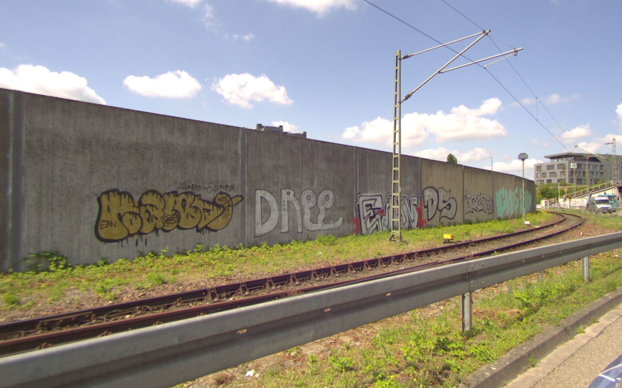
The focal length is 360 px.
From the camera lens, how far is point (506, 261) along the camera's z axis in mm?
10219

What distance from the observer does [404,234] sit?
17.3 m

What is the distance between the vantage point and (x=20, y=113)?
8531mm

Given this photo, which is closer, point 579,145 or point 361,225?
point 361,225

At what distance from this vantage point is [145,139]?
10413 mm

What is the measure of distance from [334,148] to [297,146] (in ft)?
6.69

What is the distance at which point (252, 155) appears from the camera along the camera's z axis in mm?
12810

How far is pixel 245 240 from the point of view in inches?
492

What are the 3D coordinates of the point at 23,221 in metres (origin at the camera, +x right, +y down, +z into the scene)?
(-6.63, 0.61, 8.54)

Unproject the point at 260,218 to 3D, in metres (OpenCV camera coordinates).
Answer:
(-1.79, 0.83, 12.96)

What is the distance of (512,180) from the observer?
107 ft

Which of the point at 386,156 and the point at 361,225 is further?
the point at 386,156

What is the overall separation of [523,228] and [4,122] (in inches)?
949

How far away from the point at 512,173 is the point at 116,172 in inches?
1280

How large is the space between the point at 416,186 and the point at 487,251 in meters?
9.47

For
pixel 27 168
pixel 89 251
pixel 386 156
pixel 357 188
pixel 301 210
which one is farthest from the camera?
pixel 386 156

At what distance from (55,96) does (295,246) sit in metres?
7.88

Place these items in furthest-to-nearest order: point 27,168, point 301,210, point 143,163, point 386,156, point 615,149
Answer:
point 615,149 → point 386,156 → point 301,210 → point 143,163 → point 27,168

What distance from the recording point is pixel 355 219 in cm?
1647

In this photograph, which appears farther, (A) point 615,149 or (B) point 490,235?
(A) point 615,149

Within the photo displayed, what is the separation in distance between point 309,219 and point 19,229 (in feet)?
29.5

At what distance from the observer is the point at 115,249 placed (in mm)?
9841

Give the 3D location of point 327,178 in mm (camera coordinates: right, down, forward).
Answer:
(704, -631, 15340)
